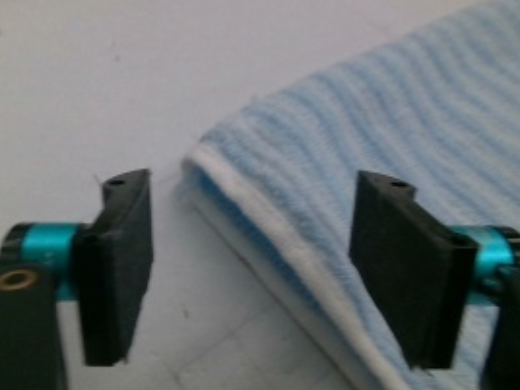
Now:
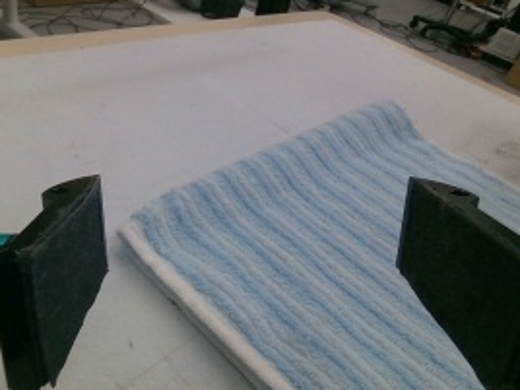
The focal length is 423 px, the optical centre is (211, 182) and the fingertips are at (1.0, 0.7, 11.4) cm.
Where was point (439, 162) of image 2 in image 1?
out of view
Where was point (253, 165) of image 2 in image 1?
[360, 69]
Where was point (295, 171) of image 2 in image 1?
[412, 81]
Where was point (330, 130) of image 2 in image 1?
[452, 28]
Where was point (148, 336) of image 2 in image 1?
[210, 303]
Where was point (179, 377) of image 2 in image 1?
[250, 362]
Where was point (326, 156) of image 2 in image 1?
[448, 63]
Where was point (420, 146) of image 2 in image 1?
out of view
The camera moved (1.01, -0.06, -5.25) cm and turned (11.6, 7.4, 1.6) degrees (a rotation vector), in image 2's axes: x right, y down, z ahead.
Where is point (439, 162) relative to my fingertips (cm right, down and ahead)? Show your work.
Same point in image 1: out of view, so can't triangulate
Depth by eye ~ 31.5 cm
Right of the camera ~ 17.1 cm
Down from the camera ~ -1.6 cm
From the fingertips = (right, down, depth) - fingertips = (17.1, -1.6, 31.5) - (1.0, 0.7, 11.4) = (16.1, -2.3, 20.1) cm
Between the fingers? no
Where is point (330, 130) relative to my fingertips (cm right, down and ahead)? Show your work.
Same point in image 1: (452, 28)
Lens distortion: small
Without the rotation = (452, 28) rotated by (-11.6, -7.4, -1.6) degrees = (372, 121)
Parallax in x = 372 - 330 = 42 px
Pixels from centre = 372 - 211 = 161 px
Depth = (focal length * move right - pixels from centre * move ahead) / parallax = (423 * 1.01 - 161 * (-5.25)) / 42 = (427.23 - (-845.25)) / 42 = 1272.48 / 42 = 30.3 cm
Right of the camera = (x - centre x) * depth / focal length = (330 - 211) * 30.3 / 423 = 8.5 cm
Down from the camera = (y - centre y) * depth / focal length = (130 - 182) * 30.3 / 423 = -3.7 cm
From the fingertips = (right, down, depth) - fingertips = (8.5, -3.7, 30.3) - (1.0, 0.7, 11.4) = (7.5, -4.4, 18.9) cm
Between the fingers? no
